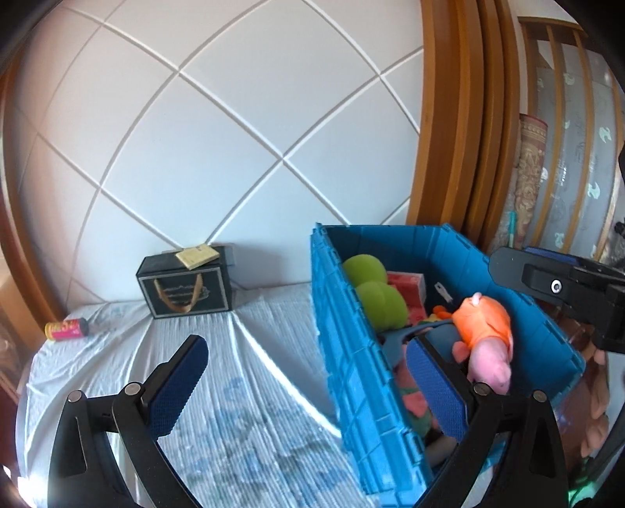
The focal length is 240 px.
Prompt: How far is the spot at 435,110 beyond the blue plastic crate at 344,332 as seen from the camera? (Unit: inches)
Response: About 8.6 inches

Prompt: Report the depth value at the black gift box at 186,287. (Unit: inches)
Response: About 25.3 inches

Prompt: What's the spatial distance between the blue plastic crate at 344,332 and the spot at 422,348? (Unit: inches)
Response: About 9.3 inches

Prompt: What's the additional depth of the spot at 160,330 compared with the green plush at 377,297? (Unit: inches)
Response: About 7.3 inches

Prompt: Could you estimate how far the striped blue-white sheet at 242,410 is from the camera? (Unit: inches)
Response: About 18.4 inches

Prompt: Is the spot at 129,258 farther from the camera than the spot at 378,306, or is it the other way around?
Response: The spot at 129,258

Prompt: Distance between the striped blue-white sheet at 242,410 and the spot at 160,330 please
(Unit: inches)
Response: About 15.1 inches

